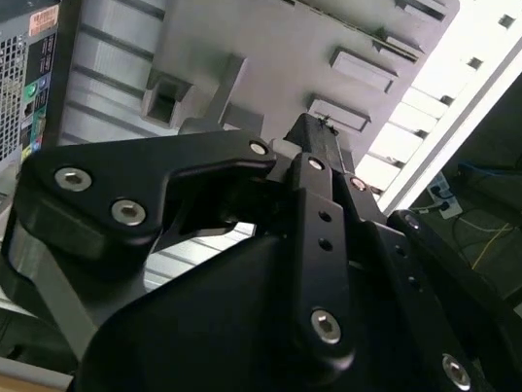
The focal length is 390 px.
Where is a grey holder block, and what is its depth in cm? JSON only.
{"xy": [166, 101], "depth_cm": 34.4}
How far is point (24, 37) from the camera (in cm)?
27.4
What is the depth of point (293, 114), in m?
0.361
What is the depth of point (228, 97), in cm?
26.6
